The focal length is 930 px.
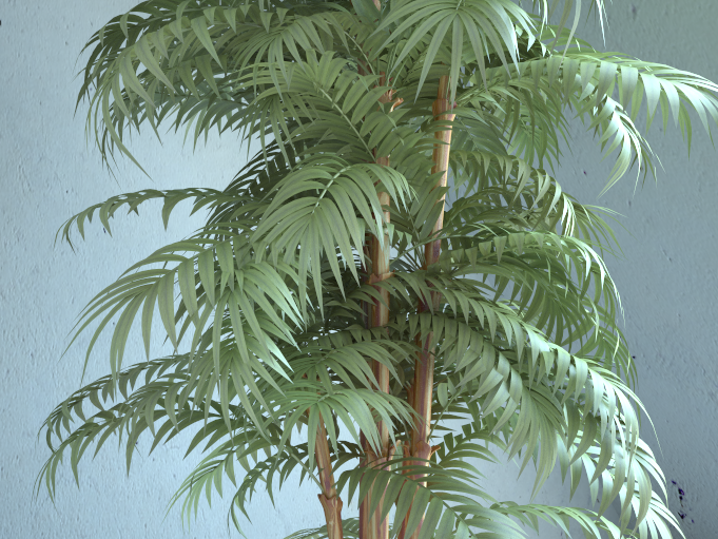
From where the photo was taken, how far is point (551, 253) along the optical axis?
1.39 meters

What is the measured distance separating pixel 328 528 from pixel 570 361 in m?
0.43

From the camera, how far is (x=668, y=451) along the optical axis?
9.04 ft

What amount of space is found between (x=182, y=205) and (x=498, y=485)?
1.30 meters

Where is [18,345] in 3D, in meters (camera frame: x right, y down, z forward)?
(-0.78, 0.17, 2.09)

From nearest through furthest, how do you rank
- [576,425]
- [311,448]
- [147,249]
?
[311,448]
[576,425]
[147,249]

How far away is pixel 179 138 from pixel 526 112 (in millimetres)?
1040

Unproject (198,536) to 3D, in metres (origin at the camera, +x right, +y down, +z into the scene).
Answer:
(-0.40, 0.67, 2.32)

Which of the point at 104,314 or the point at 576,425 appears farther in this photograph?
the point at 104,314

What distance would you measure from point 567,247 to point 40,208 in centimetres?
133

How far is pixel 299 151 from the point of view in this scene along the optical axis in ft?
4.86

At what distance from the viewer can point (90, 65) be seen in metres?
1.26

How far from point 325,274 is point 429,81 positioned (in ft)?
1.24

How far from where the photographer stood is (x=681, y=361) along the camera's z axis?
98.1 inches

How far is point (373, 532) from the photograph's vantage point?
1.31m

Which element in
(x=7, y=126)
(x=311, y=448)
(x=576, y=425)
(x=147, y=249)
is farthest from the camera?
(x=147, y=249)

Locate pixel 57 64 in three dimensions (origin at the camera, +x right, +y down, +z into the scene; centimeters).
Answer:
(-71, -48, 217)

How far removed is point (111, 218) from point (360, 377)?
1290mm

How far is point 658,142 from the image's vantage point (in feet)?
6.97

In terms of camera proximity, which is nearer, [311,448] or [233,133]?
[311,448]

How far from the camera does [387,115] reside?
119 cm

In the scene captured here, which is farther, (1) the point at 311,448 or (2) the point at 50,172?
(2) the point at 50,172

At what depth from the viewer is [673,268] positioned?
232cm
